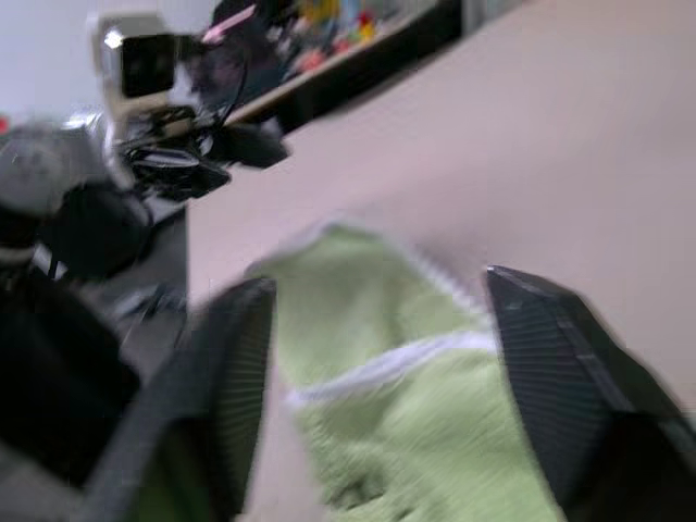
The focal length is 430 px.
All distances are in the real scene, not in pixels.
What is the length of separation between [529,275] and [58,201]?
14.51 inches

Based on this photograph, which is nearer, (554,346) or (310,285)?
(554,346)

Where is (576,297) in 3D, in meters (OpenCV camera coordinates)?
(0.042, 0.007, 0.076)

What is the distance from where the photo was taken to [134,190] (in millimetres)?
295

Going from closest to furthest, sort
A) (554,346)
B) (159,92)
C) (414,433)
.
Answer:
(554,346)
(414,433)
(159,92)

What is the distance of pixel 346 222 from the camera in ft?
1.369

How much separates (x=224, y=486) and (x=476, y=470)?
0.147 meters

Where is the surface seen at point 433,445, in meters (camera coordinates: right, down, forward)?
(0.041, 0.084, 0.195)

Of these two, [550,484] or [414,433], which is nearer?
[550,484]

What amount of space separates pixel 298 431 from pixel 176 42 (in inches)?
9.92

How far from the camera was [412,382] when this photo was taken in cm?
21.6

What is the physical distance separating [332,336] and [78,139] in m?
0.243

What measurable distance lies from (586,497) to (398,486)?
5.58 inches

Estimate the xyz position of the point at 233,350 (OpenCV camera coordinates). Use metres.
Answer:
(-0.017, 0.014, 0.067)

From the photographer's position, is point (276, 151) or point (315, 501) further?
point (276, 151)

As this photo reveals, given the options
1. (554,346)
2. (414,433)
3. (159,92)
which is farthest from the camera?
(159,92)

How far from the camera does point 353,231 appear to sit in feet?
1.265

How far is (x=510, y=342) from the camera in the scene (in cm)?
9.1

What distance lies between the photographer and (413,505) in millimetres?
182

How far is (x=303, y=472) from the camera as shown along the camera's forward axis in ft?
0.741

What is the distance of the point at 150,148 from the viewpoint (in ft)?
0.905

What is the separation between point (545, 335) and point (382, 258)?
0.259 metres

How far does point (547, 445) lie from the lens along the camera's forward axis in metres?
0.074
